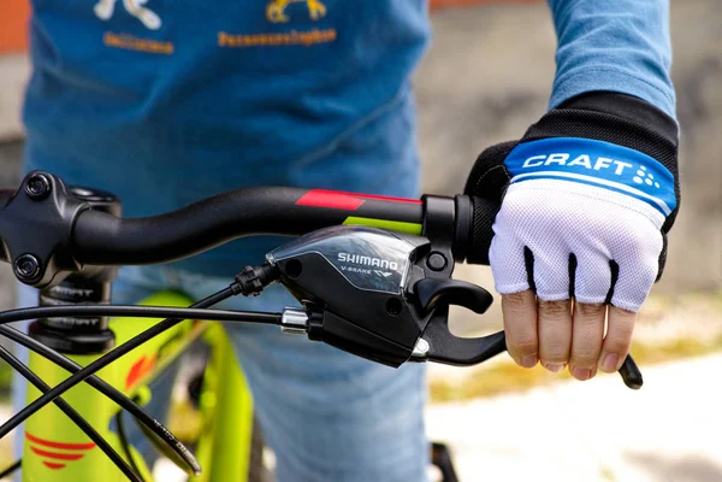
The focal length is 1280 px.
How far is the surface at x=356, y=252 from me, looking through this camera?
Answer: It's 26.5 inches away.
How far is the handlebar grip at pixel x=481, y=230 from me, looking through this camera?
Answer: It's 27.2 inches away.
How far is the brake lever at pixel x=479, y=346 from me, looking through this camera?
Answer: It's 26.7 inches away.
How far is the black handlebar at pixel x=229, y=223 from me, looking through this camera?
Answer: It's 28.0 inches away.
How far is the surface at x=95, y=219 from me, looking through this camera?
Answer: It's 28.3 inches away.
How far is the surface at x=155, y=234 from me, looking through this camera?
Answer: It's 28.3 inches away.
